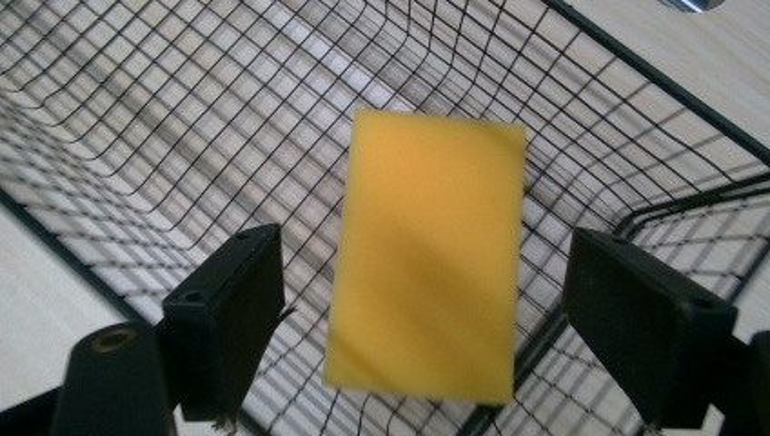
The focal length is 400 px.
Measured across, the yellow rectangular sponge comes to 7 centimeters.
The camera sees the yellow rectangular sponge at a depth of 14 centimeters.
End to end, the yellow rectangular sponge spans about 11 centimeters.
